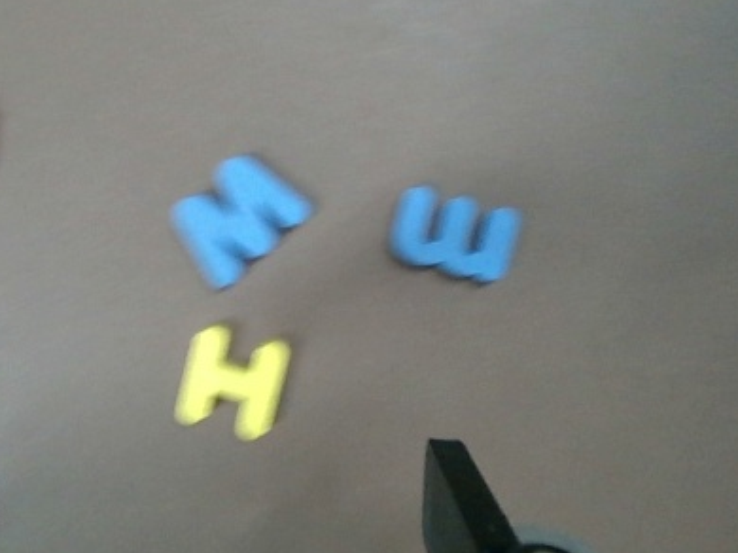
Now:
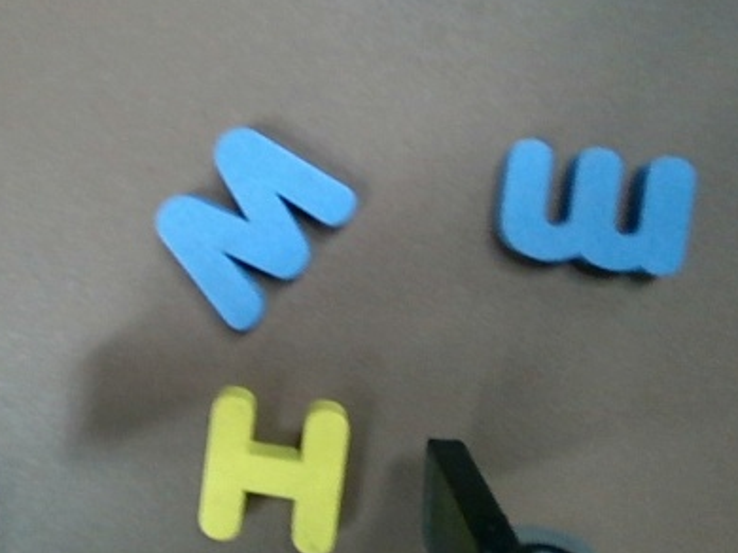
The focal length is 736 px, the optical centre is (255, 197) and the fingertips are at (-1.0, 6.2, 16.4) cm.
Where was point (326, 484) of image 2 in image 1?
[264, 392]
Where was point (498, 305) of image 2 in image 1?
[386, 290]
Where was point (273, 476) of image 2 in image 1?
[230, 386]
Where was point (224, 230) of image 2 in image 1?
[218, 222]
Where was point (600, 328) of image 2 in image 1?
[449, 313]
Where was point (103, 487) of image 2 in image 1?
[110, 386]
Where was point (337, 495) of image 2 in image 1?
[274, 401]
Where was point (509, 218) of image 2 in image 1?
[400, 235]
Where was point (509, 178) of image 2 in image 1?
[404, 210]
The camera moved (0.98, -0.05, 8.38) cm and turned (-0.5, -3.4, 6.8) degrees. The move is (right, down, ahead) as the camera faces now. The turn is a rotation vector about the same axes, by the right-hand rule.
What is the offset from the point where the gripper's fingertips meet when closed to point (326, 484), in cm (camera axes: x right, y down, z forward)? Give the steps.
Match in image 1: (264, 392)
Lens distortion: small
Without the rotation = (264, 392) rotated by (0.5, 3.4, -6.8) degrees = (330, 381)
Shift in y = 381 - 484 = -103 px
Pixels from centre = 381 - 197 = 184 px
Depth = (focal length · move down - pixels from centre · move ahead) / shift = (736 · (-0.05) - 184 · 8.38) / (-103) = (-36.8 - 1541.92) / (-103) = -1578.72 / (-103) = 15.3 cm
Right of the camera = (x - centre x) · depth / focal length = (326 - 255) · 15.3 / 736 = 1.5 cm
Down from the camera = (y - centre y) · depth / focal length = (484 - 197) · 15.3 / 736 = 6.0 cm
Offset = (right, down, depth) - fingertips = (1.5, 6.0, 15.3) - (-1.0, 6.2, 16.4) = (2.5, -0.2, -1.1) cm
Would the fingertips close on that exact spot? maybe
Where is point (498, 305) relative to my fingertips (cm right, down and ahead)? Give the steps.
Match in image 1: (386, 290)
Lens distortion: small
Without the rotation = (386, 290) rotated by (0.5, 3.4, -6.8) degrees = (441, 266)
Shift in x = 441 - 498 = -57 px
Pixels from centre = 441 - 255 = 186 px
Depth = (focal length · move right - pixels from centre · move ahead) / shift = (736 · 0.98 - 186 · 8.38) / (-57) = (721.28 - 1558.68) / (-57) = -837.4 / (-57) = 14.7 cm
Right of the camera = (x - centre x) · depth / focal length = (498 - 255) · 14.7 / 736 = 4.9 cm
Down from the camera = (y - centre y) · depth / focal length = (305 - 197) · 14.7 / 736 = 2.2 cm
Offset = (right, down, depth) - fingertips = (4.9, 2.2, 14.7) - (-1.0, 6.2, 16.4) = (5.9, -4.0, -1.7) cm
Would the fingertips close on that exact spot? no
